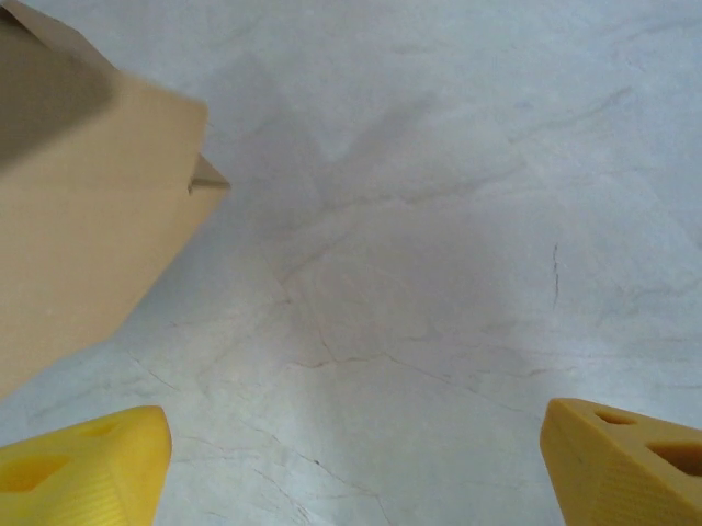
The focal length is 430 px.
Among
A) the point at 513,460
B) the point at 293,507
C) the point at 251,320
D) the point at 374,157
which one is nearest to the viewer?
the point at 513,460

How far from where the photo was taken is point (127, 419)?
0.269 ft

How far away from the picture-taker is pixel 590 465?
0.07m

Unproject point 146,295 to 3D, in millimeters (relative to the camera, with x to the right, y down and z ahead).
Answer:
(-166, 26, 357)

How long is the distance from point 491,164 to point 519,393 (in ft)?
0.54

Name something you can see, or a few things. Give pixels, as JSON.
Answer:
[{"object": "paper box", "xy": [89, 242]}]

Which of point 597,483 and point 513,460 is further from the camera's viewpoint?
point 513,460

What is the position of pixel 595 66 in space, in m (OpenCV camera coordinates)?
(0.192, -0.153, 0.330)

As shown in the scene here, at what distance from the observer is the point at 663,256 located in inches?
10.59

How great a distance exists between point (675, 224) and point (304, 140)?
0.28m

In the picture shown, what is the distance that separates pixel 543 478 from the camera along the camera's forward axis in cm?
24.4

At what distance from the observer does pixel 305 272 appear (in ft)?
1.08

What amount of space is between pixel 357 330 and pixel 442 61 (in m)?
0.24

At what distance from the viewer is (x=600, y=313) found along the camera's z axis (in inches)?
10.49

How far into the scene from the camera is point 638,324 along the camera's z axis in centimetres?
25.9

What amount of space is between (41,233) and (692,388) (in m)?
0.33

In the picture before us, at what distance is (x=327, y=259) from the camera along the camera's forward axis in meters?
0.33

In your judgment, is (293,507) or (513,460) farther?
(293,507)
